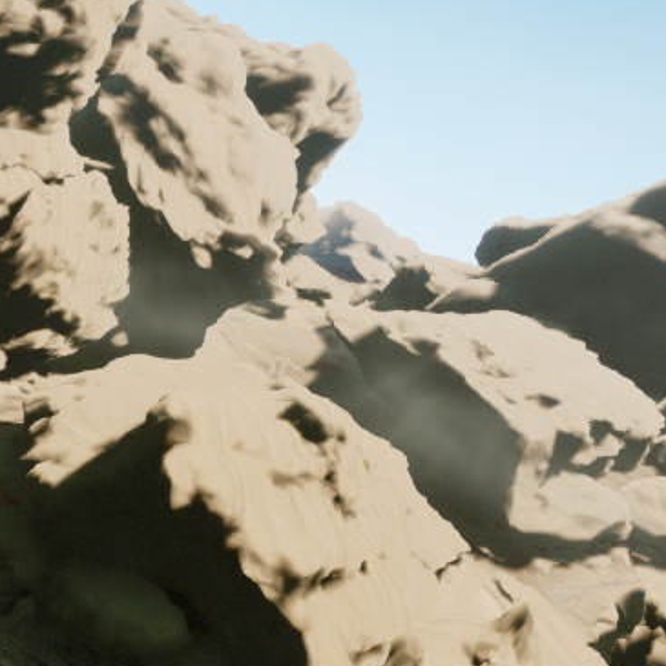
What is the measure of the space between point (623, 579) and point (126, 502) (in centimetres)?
4316

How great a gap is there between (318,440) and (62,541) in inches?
559

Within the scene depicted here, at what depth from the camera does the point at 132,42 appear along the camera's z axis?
5161cm

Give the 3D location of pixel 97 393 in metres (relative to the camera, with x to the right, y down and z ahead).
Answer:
(-15.40, 3.72, 37.30)

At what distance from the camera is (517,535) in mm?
53585

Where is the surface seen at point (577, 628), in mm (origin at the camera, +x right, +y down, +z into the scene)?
(17173, 20735, 47470)

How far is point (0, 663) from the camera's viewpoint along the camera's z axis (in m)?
25.5

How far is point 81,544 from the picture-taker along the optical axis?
30.0 metres

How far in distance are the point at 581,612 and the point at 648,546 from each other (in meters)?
12.9

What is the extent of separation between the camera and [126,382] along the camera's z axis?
40.4 metres

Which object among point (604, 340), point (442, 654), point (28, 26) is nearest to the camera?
point (442, 654)

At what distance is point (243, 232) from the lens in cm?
6515

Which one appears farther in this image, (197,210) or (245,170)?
(245,170)

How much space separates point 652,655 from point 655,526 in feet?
110

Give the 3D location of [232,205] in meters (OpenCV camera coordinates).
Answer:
(-11.94, -15.15, 65.92)

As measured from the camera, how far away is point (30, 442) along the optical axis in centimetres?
3393

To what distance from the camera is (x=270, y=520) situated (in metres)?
29.4

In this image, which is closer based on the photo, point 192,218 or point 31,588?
point 31,588

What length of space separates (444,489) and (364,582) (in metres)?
29.4

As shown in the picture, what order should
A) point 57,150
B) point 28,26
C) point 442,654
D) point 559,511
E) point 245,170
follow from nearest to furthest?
point 442,654 < point 28,26 < point 57,150 < point 559,511 < point 245,170

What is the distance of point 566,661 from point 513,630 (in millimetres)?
1728

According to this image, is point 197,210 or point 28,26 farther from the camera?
point 197,210

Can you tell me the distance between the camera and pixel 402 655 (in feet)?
74.7
